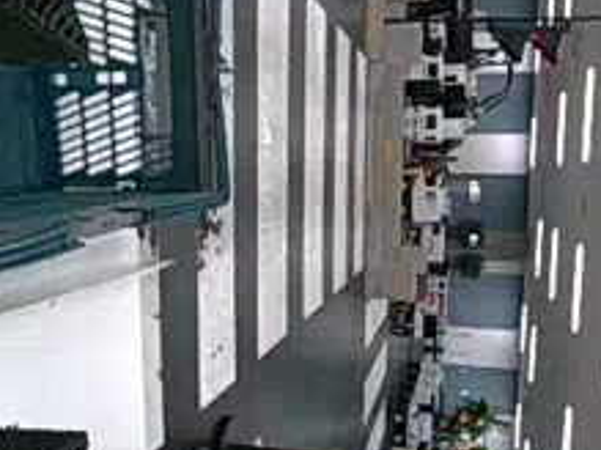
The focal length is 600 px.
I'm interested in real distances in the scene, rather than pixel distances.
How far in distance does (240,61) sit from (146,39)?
253.8cm

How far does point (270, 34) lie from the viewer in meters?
3.333

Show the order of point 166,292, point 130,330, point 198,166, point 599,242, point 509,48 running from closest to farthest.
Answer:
point 198,166, point 130,330, point 166,292, point 509,48, point 599,242

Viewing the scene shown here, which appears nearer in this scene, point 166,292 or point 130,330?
point 130,330

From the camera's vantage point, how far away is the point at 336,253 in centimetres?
512.9

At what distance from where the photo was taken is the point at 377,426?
8.158 metres

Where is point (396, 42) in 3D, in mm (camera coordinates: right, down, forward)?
(1053, -1992, 6542)

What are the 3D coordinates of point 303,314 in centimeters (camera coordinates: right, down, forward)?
(2.2, 62.8, 416.0)

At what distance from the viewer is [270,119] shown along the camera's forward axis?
3.379 meters

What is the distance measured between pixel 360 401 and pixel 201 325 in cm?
459.0

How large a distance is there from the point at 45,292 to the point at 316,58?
401.2 centimetres

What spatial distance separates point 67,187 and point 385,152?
6.869m

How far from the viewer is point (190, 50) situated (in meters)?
0.449

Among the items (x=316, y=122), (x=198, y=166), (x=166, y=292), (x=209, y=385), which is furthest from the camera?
(x=316, y=122)

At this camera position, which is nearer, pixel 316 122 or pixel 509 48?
pixel 316 122

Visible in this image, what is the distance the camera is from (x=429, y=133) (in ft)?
30.382

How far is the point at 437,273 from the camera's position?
12.634 metres

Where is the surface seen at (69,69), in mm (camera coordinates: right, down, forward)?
(-185, -124, 486)

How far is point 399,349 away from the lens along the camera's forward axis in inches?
410.67

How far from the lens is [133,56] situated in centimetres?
46.8

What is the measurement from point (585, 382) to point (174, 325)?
6.696 meters

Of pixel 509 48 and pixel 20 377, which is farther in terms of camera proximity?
pixel 509 48

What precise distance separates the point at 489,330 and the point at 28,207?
12692 millimetres
